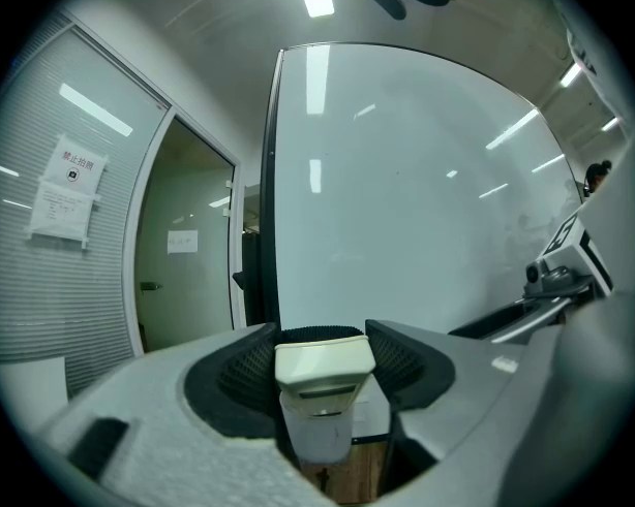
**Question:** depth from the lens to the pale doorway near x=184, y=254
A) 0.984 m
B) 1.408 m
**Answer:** A

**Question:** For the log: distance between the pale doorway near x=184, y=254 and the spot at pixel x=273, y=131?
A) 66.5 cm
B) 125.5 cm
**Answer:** B

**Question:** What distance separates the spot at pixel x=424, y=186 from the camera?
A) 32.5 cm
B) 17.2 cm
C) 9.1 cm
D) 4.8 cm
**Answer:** B

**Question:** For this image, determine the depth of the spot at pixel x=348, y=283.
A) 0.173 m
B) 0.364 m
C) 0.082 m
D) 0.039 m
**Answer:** A

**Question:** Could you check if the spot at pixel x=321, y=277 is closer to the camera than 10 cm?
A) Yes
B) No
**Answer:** B

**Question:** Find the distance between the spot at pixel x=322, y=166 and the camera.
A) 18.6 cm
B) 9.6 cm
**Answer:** A

